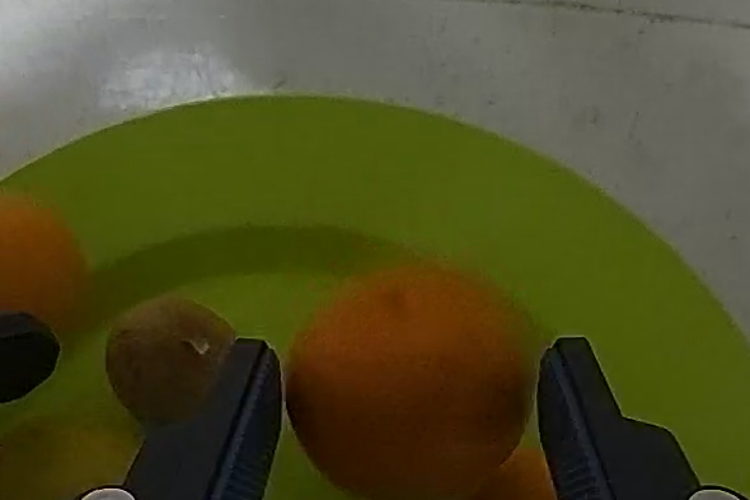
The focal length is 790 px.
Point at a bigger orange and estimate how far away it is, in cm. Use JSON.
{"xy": [408, 377], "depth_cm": 10.7}
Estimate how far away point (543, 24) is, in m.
0.24
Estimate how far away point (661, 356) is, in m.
0.16
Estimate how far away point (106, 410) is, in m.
0.16
